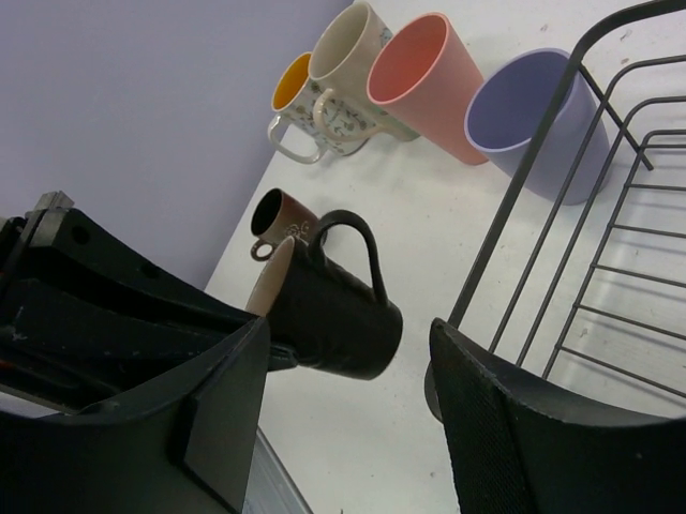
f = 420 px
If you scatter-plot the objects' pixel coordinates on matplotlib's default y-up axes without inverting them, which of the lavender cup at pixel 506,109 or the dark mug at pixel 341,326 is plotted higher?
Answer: the dark mug
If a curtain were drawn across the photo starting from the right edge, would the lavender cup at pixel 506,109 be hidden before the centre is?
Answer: yes
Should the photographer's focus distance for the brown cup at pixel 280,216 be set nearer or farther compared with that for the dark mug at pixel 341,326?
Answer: farther
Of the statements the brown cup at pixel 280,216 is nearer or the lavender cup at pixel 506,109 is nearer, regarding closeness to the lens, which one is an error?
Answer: the brown cup is nearer
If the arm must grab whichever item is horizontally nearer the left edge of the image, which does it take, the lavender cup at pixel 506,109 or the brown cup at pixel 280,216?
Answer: the brown cup
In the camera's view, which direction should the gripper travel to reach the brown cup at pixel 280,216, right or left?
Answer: left
